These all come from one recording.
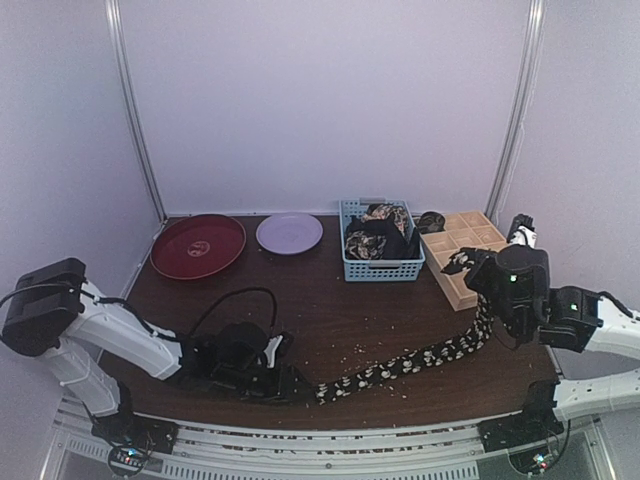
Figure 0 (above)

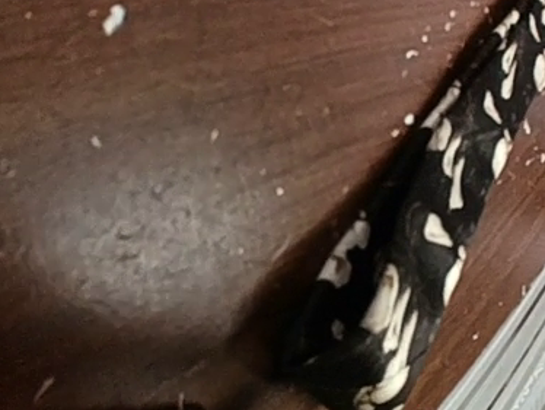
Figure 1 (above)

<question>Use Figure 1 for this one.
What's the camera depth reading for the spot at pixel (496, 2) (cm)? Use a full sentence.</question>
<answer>The spot at pixel (496, 2) sits 16.2 cm from the camera.</answer>
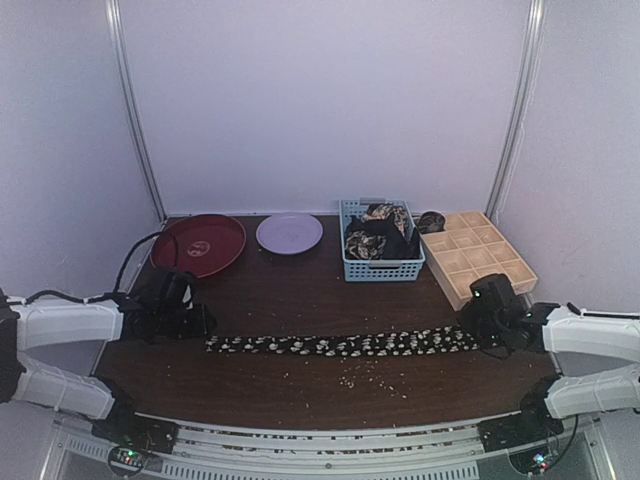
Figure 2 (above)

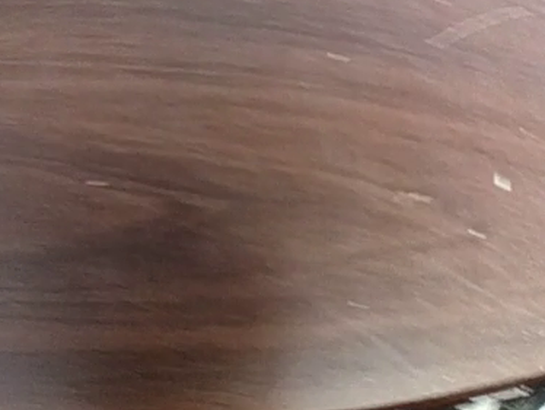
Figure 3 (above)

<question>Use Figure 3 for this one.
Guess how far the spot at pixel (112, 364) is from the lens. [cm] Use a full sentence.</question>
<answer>Seen from the camera, the spot at pixel (112, 364) lies at a depth of 12.7 cm.</answer>
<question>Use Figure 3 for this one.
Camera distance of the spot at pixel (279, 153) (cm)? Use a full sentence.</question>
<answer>Looking through the camera, the spot at pixel (279, 153) is about 14.4 cm away.</answer>
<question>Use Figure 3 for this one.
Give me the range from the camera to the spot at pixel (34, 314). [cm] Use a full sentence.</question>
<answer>The spot at pixel (34, 314) has a depth from the camera of 12.5 cm.</answer>
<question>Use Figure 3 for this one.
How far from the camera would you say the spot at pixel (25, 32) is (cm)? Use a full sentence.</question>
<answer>The distance from the camera to the spot at pixel (25, 32) is 13.3 cm.</answer>
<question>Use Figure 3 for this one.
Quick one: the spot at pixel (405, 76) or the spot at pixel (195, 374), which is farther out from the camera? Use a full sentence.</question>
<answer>Looking at the spot at pixel (195, 374) and the spot at pixel (405, 76), the one further back is the spot at pixel (405, 76).</answer>
